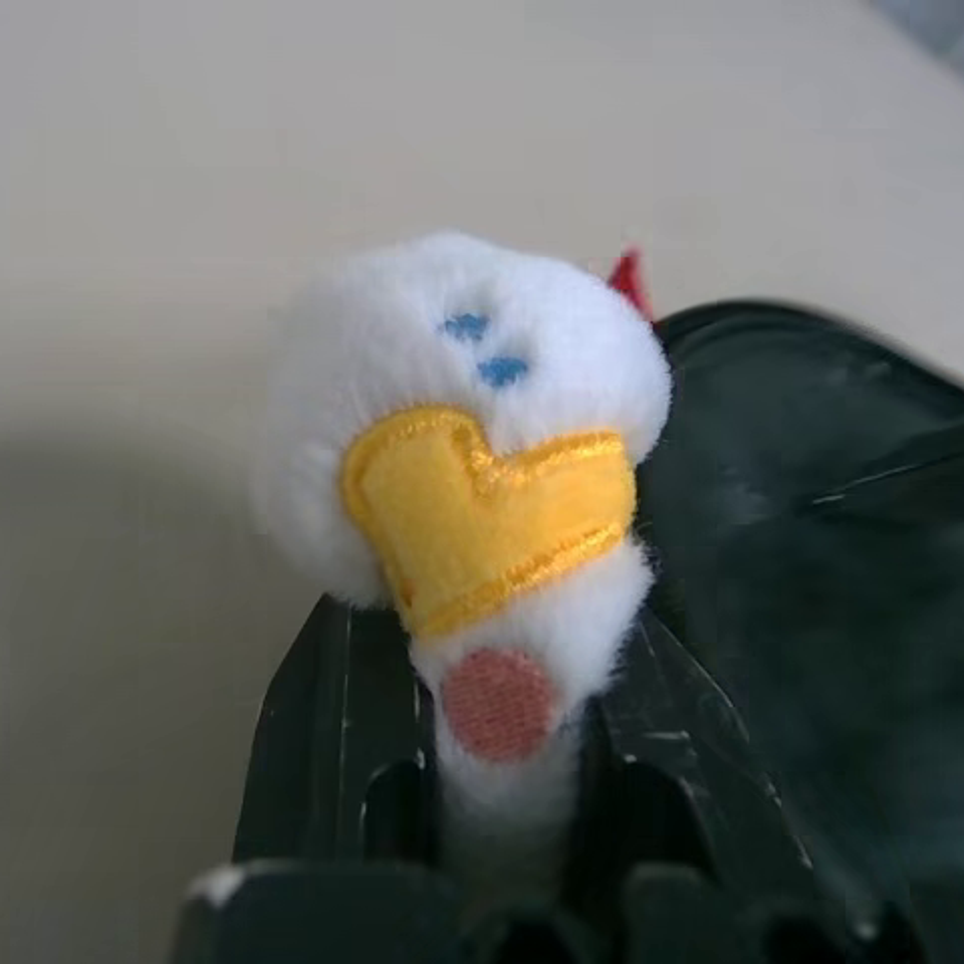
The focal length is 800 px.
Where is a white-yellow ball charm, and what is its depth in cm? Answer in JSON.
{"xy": [458, 434], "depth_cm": 6.4}
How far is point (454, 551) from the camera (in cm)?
6.3
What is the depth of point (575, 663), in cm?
6.2
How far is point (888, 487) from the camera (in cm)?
15.7
